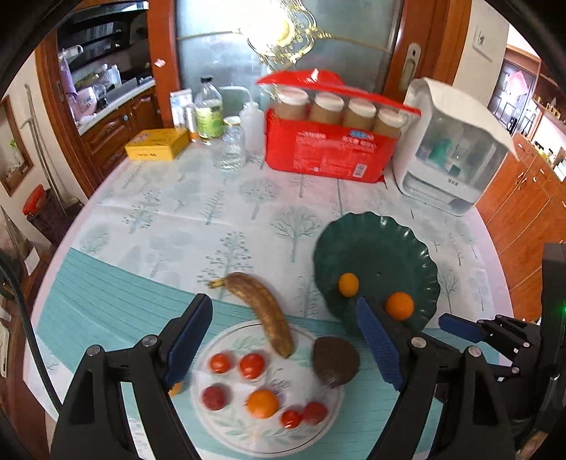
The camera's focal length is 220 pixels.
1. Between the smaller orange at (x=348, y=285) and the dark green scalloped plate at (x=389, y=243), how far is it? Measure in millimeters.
About 142 millimetres.
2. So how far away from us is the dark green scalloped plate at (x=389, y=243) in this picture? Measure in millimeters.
About 378 millimetres.
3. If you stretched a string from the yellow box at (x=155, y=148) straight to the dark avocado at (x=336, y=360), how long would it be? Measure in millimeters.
About 616 millimetres.
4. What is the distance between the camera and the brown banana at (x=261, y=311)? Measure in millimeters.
About 273 millimetres.
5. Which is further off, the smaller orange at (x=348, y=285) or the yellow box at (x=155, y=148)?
The yellow box.
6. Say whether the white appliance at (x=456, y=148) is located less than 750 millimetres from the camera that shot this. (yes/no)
Yes.
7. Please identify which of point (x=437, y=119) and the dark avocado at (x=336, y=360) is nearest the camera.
The dark avocado at (x=336, y=360).
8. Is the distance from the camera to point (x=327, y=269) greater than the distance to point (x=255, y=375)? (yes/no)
Yes.
